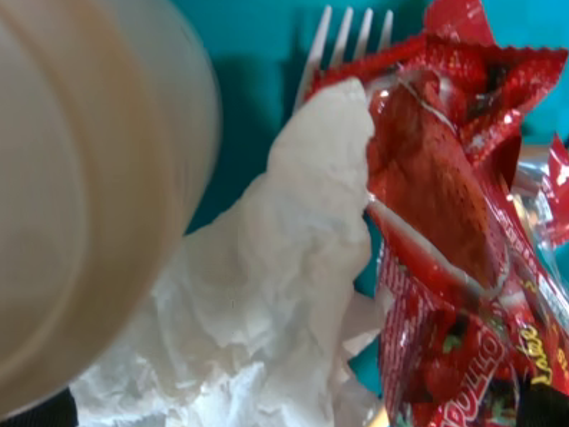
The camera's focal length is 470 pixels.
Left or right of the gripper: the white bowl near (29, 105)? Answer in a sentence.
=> With respect to the fingers, the white bowl near (29, 105) is located on the left.
